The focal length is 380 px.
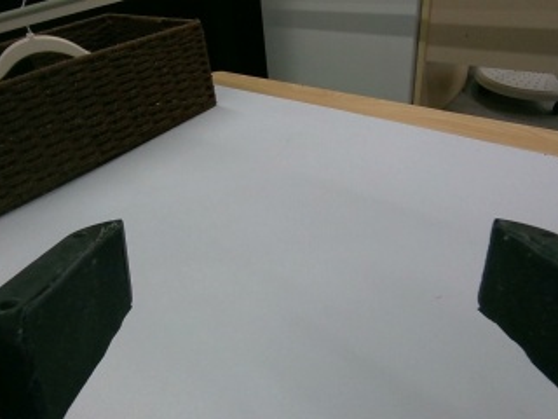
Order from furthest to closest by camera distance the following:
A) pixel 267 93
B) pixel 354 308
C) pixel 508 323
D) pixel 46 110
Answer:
pixel 267 93 → pixel 46 110 → pixel 354 308 → pixel 508 323

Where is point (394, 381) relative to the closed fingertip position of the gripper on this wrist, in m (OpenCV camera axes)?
(0.060, 0.091, 0.103)

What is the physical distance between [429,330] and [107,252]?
21.4 cm

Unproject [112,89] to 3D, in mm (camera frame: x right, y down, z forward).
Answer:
(-197, -141, 441)

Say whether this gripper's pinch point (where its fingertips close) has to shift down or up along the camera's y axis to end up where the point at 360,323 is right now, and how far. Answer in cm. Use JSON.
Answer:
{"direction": "down", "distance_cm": 6.8}

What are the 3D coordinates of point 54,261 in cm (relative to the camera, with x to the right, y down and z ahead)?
(-4.4, 1.0, 7.3)

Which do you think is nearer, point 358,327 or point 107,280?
point 107,280

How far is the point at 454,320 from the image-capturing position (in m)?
0.242

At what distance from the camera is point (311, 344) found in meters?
0.240

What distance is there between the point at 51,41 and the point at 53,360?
55.8 cm

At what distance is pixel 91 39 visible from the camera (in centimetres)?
63.3

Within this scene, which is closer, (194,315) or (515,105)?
(194,315)

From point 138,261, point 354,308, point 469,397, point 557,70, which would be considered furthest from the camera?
point 557,70

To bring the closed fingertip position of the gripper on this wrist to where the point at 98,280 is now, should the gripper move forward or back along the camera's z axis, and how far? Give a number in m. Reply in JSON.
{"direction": "back", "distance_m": 0.033}

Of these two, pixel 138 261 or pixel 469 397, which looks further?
pixel 138 261

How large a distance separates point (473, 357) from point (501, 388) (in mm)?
20

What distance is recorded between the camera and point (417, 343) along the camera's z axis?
232mm

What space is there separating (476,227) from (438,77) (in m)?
1.468

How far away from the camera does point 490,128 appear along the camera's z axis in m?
0.459

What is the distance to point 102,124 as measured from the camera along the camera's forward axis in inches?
17.51

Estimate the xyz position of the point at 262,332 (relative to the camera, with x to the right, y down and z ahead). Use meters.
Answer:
(-0.011, 0.081, 0.251)

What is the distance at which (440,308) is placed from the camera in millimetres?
250

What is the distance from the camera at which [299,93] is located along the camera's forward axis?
24.23 inches

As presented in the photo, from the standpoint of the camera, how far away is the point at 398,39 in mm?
1402

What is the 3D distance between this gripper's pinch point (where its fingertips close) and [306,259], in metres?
0.190
